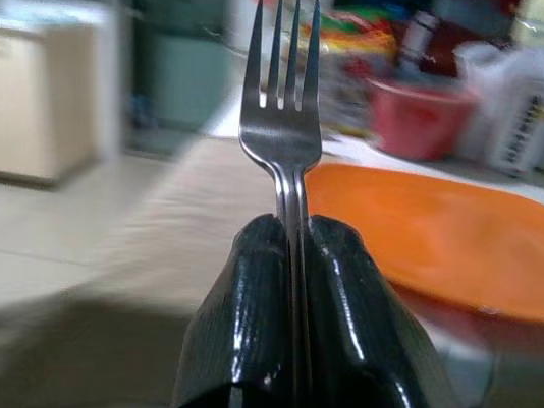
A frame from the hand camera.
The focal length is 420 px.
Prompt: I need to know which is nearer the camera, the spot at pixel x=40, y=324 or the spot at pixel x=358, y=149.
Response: the spot at pixel x=40, y=324

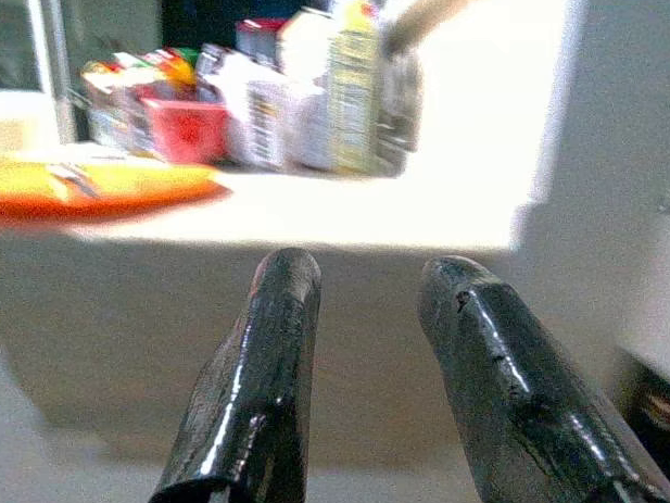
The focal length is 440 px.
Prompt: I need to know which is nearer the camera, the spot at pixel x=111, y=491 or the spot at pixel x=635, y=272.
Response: the spot at pixel x=635, y=272

